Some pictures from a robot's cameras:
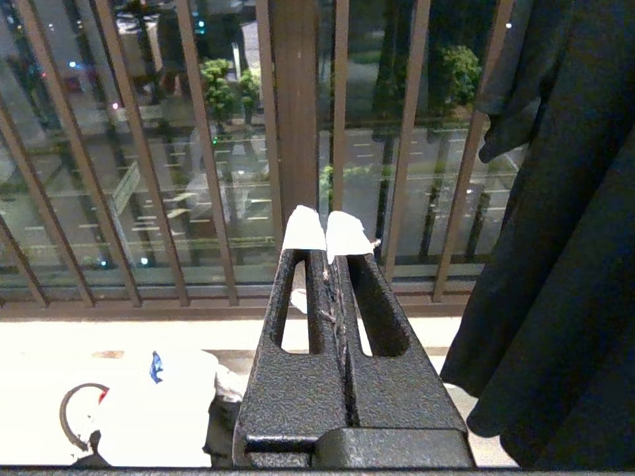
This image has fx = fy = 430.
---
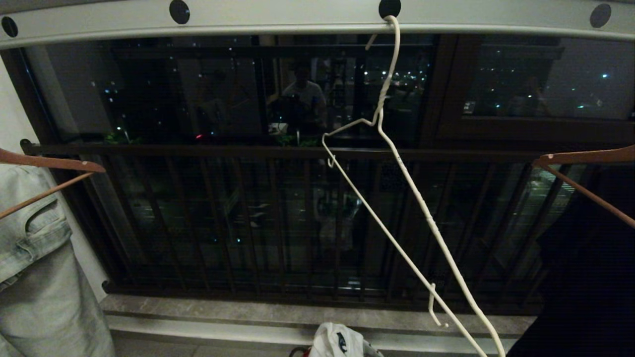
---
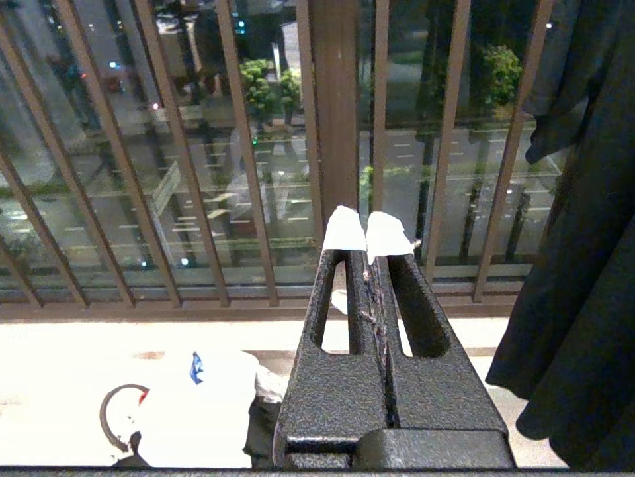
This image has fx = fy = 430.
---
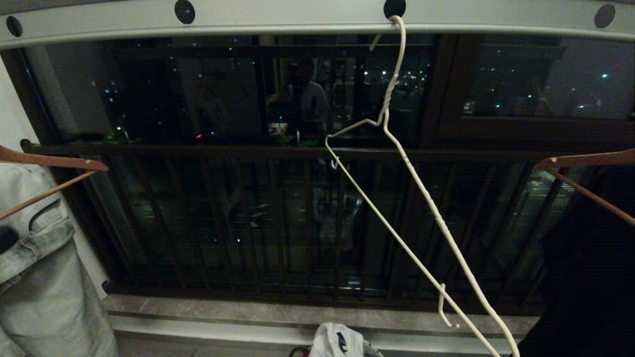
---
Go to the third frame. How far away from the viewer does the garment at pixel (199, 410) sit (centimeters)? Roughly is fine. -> That's 76 cm.
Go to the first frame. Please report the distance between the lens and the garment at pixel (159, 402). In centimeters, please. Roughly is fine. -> It's 75 cm away.
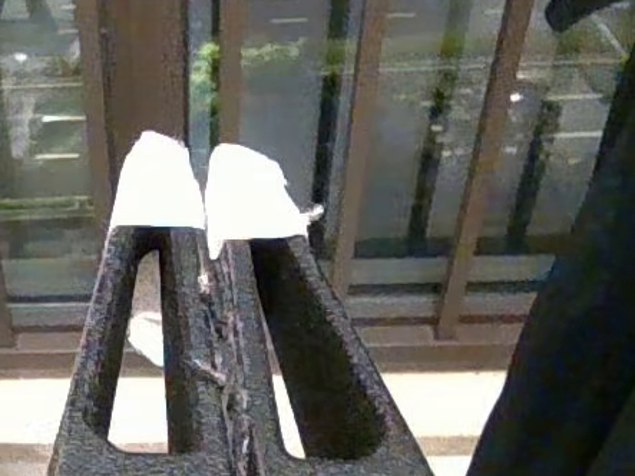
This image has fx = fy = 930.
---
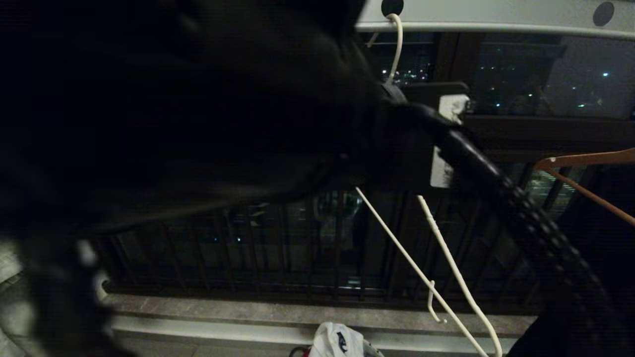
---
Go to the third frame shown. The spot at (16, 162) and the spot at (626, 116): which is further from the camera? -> The spot at (16, 162) is deeper.
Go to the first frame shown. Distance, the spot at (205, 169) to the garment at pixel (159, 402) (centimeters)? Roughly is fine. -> It comes to 44 cm.
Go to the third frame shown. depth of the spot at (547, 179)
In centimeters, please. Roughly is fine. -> Its depth is about 82 cm.
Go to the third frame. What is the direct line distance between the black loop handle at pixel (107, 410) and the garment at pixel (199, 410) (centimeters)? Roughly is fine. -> I get 26 cm.
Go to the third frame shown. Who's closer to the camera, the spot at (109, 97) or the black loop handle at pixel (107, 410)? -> The spot at (109, 97).
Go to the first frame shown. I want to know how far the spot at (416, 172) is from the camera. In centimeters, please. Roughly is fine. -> 84 cm from the camera.
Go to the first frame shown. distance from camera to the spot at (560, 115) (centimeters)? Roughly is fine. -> It's roughly 41 cm from the lens.
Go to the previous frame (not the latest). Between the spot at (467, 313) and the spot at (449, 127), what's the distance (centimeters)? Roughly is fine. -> They're about 26 cm apart.
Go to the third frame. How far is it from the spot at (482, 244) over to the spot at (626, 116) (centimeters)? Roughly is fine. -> About 59 cm.
